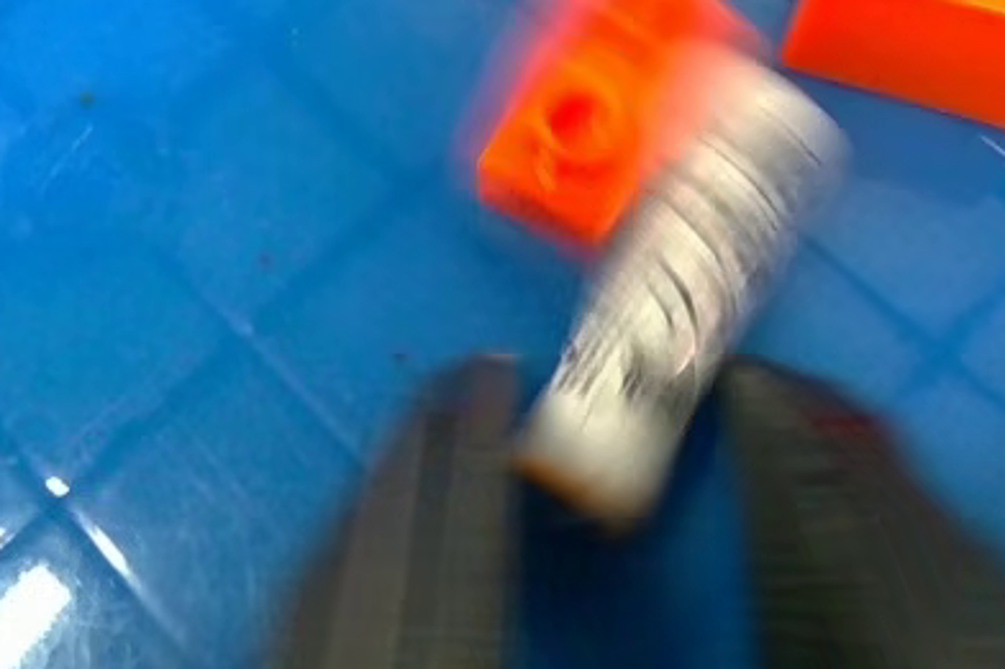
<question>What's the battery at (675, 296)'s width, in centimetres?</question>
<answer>It measures about 1.7 centimetres.</answer>
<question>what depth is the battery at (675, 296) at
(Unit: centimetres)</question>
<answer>Maybe 10.2 centimetres.</answer>
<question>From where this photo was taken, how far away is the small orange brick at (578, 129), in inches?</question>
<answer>Approximately 4.3 inches.</answer>
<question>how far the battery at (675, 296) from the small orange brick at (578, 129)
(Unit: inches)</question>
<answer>The distance is about 0.9 inches.</answer>
